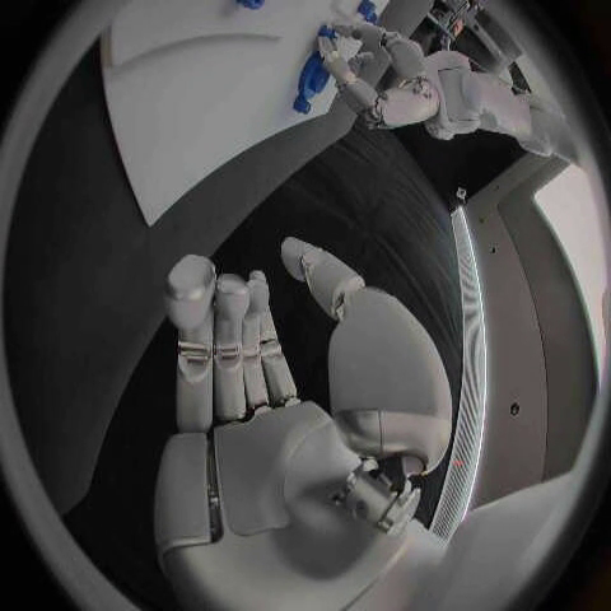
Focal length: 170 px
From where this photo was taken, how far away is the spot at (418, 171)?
139.0 centimeters

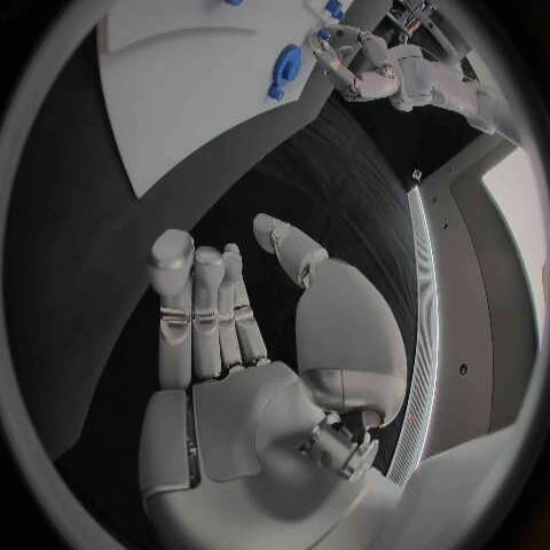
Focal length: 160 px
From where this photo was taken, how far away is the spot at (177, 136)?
12.3 centimeters

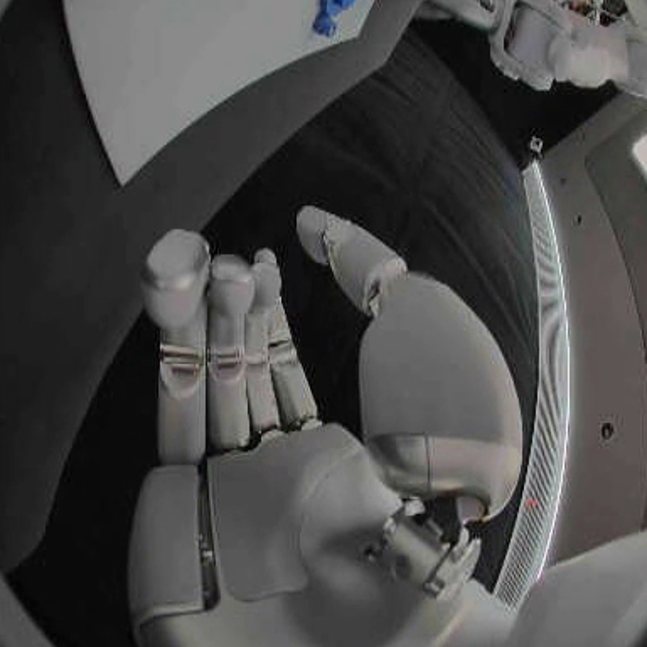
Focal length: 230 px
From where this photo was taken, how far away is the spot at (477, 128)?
124.5 centimeters

